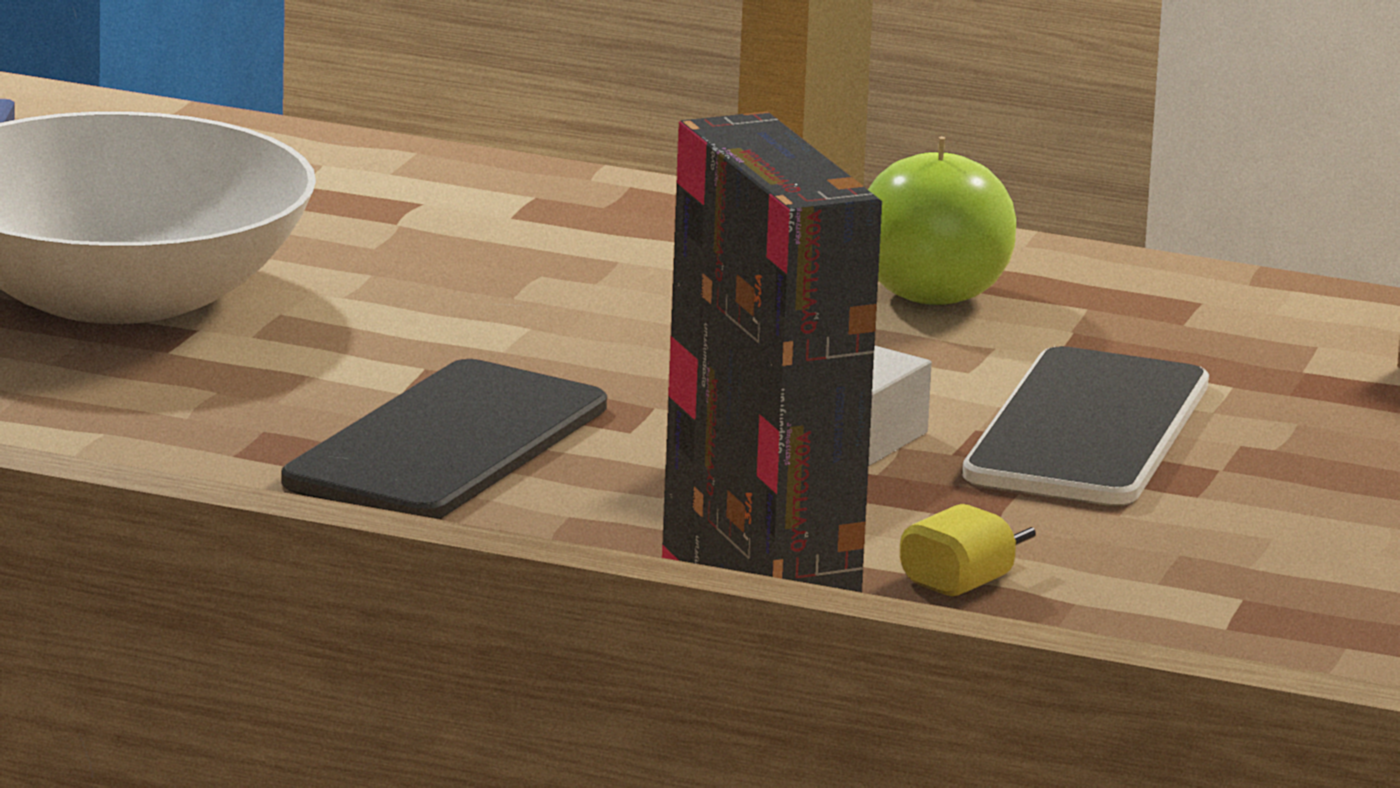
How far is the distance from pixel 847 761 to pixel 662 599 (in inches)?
3.34

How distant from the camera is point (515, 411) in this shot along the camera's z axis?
2.56 metres

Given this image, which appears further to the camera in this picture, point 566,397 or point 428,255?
point 428,255

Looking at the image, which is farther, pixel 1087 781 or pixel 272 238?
pixel 272 238

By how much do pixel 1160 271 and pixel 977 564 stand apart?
0.39 metres

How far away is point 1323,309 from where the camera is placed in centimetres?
273.1

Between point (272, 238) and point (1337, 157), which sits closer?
point (272, 238)

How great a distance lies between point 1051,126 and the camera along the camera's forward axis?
548.9 centimetres

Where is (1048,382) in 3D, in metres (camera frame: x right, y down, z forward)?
(0.146, -0.005, 2.614)

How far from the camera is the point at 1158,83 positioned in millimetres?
4736

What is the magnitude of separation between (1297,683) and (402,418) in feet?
1.86

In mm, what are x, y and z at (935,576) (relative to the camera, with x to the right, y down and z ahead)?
(91, 71, 2418)

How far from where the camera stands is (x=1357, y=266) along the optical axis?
15.525 feet

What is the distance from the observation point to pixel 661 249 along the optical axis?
277.0 cm

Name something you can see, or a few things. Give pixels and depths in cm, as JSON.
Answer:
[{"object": "phone", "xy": [1086, 426], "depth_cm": 256.9}, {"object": "box", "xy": [769, 355], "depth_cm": 230.1}]

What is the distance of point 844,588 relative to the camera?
2.34m

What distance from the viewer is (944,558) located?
2413mm

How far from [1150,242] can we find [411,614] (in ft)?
8.67
